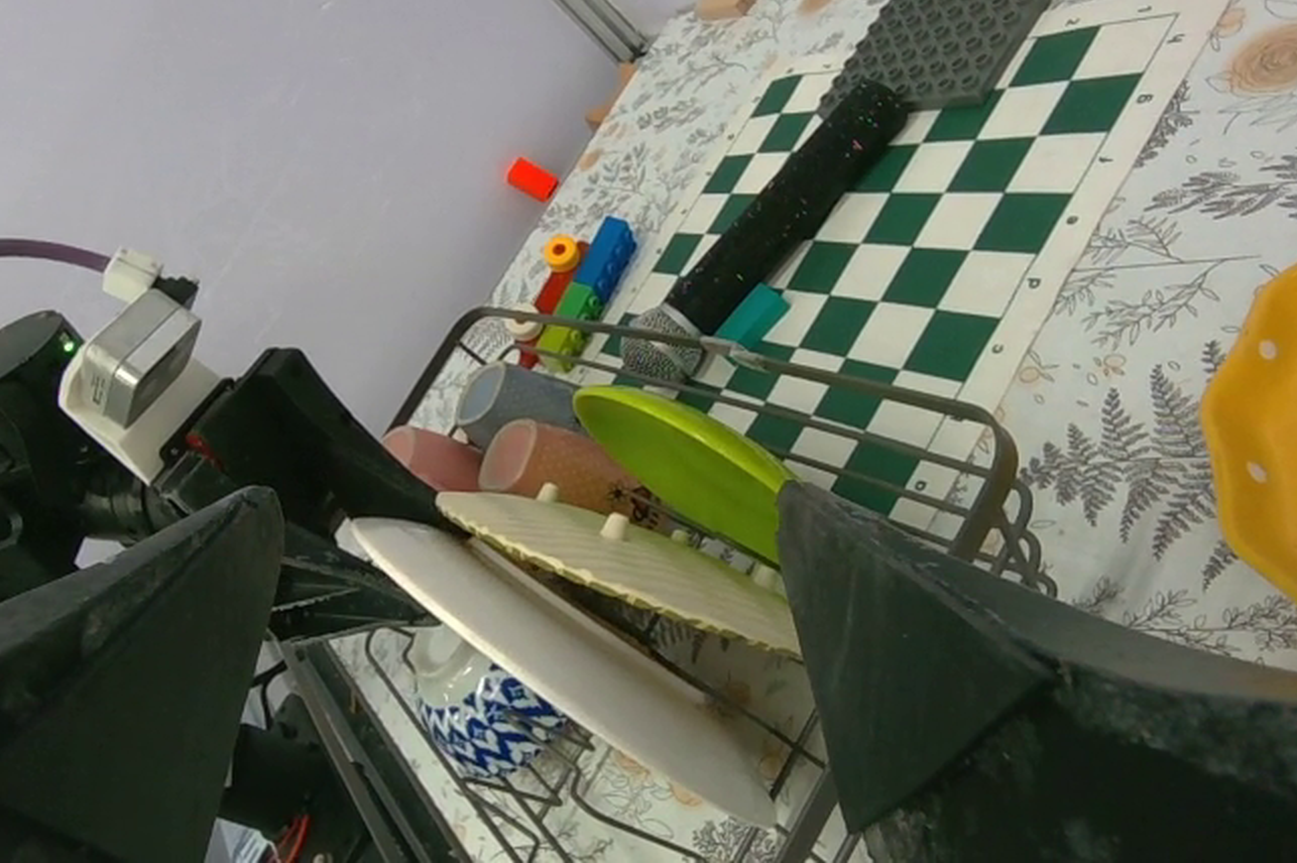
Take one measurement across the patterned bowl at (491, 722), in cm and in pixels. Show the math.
True size ≈ 8.7 cm
Opposite edges: (405, 661), (531, 759)
Size in the image = √((531 − 405)² + (759 − 661)²) = 160 px
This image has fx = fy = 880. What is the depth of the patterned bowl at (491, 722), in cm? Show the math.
Distance from the camera = focal length × true size ÷ size in the image = 880 × 8.7 ÷ 160 = 47.8 cm
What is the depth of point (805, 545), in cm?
13.4
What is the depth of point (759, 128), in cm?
66.6
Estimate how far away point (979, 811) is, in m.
0.082
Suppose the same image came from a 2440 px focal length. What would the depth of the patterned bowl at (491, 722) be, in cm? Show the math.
Distance from the camera = focal length × true size ÷ size in the image = 2440 × 8.7 ÷ 160 = 132.7 cm
